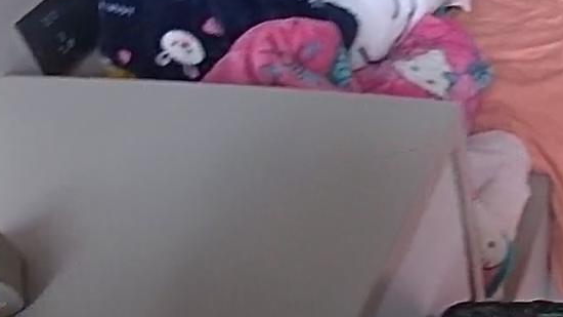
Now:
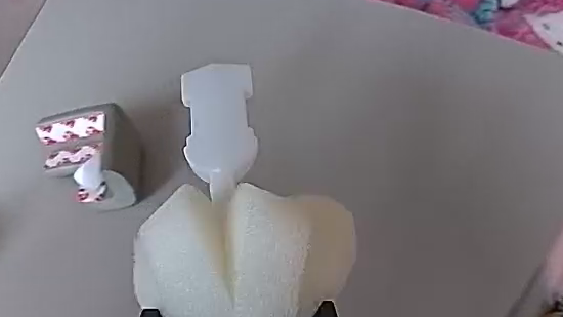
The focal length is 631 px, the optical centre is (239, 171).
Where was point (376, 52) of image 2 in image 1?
[219, 133]
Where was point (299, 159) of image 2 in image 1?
[156, 243]
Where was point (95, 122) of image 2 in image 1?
out of view
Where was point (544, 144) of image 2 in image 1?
[372, 181]
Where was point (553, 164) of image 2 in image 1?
[381, 197]
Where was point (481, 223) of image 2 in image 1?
[316, 265]
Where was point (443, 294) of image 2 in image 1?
out of view
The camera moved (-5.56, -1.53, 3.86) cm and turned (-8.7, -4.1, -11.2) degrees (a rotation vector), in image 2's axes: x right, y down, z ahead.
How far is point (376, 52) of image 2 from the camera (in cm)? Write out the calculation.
In image 1: (219, 133)
Lens distortion: small
Without the rotation = (219, 133) rotated by (8.7, 4.1, 11.2) degrees = (281, 37)
Shift in x = 281 - 376 = -95 px
Pixels from centre = 281 - 239 = 42 px
Depth = (focal length * move right - pixels from centre * move ahead) / shift = (631 * (-5.56) - 42 * 3.86) / (-95) = (-3508.36 - 162.12) / (-95) = -3670.48 / (-95) = 38.6 cm
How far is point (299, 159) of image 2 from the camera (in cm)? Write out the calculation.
In image 1: (156, 243)
Lens distortion: small
Without the rotation = (156, 243) rotated by (8.7, 4.1, 11.2) degrees = (199, 134)
Shift in x = 199 - 299 = -100 px
Pixels from centre = 199 - 239 = -40 px
Depth = (focal length * move right - pixels from centre * move ahead) / shift = (631 * (-5.56) - (-40) * 3.86) / (-100) = (-3508.36 - (-154.4)) / (-100) = -3353.96 / (-100) = 33.5 cm
